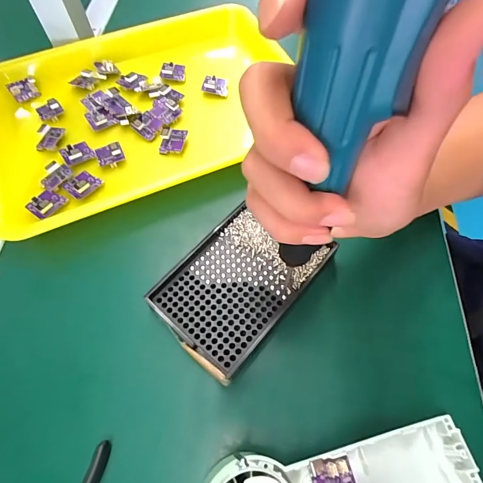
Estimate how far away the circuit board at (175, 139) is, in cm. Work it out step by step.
Edge pixels: (161, 141), (186, 141)
True span: about 2.6 cm
Apparent span = 186 - 161 = 25 px
Focal length: about 330 px
Depth = focal length * true span / apparent span = 330 * 2.6 / 25 = 34.3 cm
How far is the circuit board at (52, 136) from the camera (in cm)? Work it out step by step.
Edge pixels: (37, 132), (65, 132)
True span: about 2.9 cm
Apparent span = 65 - 37 = 28 px
Depth = focal length * true span / apparent span = 330 * 2.9 / 28 = 34.2 cm
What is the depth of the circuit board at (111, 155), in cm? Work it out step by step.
Edge pixels: (97, 161), (123, 151)
True span: about 2.7 cm
Apparent span = sqrt((123 - 97)^2 + (161 - 151)^2) = 28 px
Depth = focal length * true span / apparent span = 330 * 2.7 / 28 = 31.8 cm
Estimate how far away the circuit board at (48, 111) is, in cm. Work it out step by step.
Edge pixels: (39, 118), (60, 103)
True span: about 2.8 cm
Apparent span = sqrt((60 - 39)^2 + (118 - 103)^2) = 26 px
Depth = focal length * true span / apparent span = 330 * 2.8 / 26 = 35.5 cm
